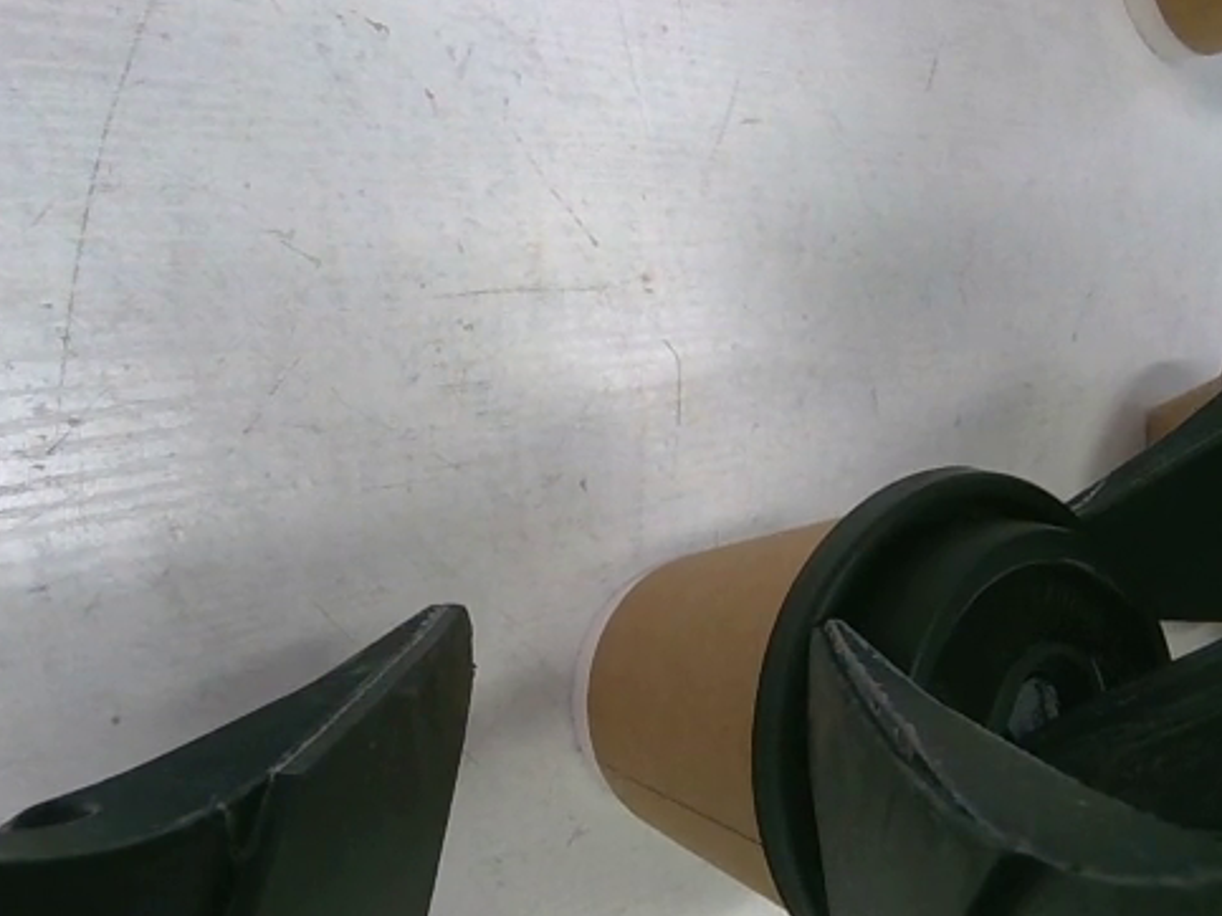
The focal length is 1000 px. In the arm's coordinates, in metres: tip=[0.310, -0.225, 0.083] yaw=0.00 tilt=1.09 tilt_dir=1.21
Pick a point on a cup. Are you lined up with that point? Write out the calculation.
Cup: pixel (699, 689)
Where the gripper would land if lowered vertically: (448, 627)
Offset right in the image: about 0.019 m
Offset up in the image: about -0.009 m
Image right, in the arm's axes = (cos(yaw), sin(yaw)) = (cos(0.00), sin(0.00)) = (1.000, 0.000)
Image up, in the arm's axes = (-sin(yaw), cos(yaw)) = (0.000, 1.000)
Move = offset right * image right + offset up * image up = 0.019 * (1.000, 0.000) + (-0.009) * (0.000, 1.000) = (0.019, -0.009) m
New position = tip + move = (0.310, -0.225) + (0.019, -0.009) = (0.329, -0.234) m
Length of the move = sqrt(0.019^2 + (-0.009)^2) = 0.021 m
Lined up (within 0.02 m)? 0.021 >= 0.02, so no
